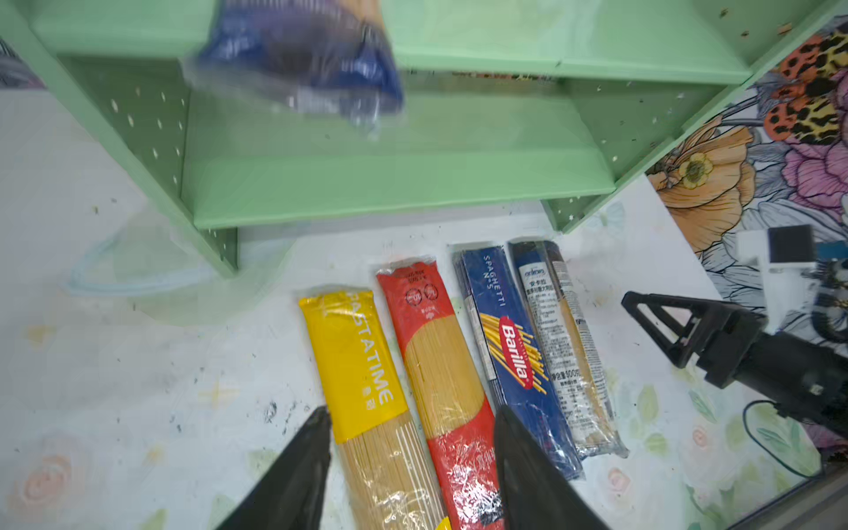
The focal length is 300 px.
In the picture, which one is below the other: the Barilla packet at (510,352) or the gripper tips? The gripper tips.
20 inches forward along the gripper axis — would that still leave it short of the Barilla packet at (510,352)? No.
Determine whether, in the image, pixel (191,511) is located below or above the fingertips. Below.
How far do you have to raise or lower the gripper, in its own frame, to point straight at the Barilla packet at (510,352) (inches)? down 7.0
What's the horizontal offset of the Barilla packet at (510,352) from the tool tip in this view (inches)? right 4.7
